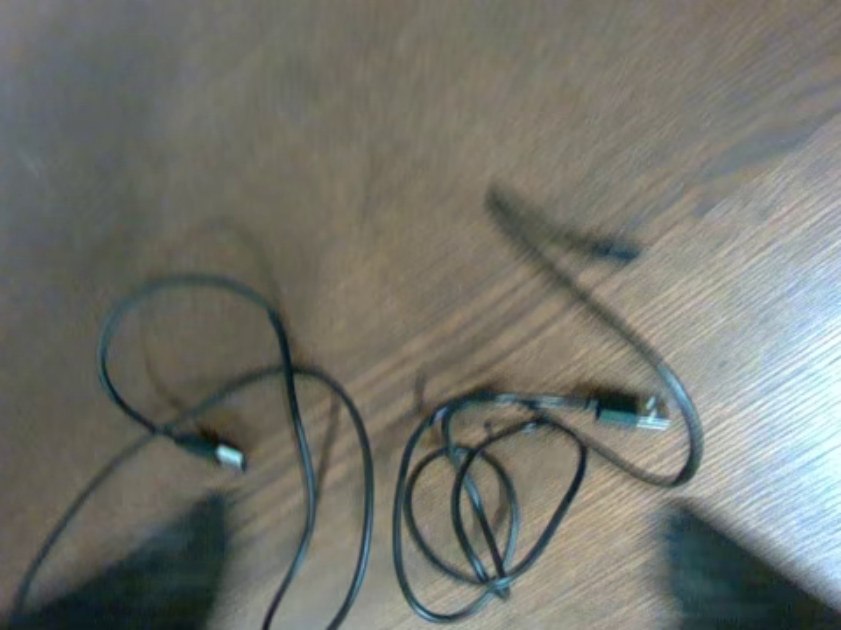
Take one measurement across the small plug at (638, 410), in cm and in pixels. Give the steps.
Actual size ≈ 2.8 cm
Endpoints: (594, 407), (664, 413)
Size in the image = √((664 - 594)² + (413 - 407)²) = 70 px
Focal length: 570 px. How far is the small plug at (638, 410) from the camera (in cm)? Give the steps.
Depth = focal length · actual size / size in the image = 570 · 2.8 / 70 = 22.8 cm
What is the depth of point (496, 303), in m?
0.245
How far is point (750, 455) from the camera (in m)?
0.228
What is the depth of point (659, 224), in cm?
23.1
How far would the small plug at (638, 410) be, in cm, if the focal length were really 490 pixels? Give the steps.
Depth = focal length · actual size / size in the image = 490 · 2.8 / 70 = 19.6 cm
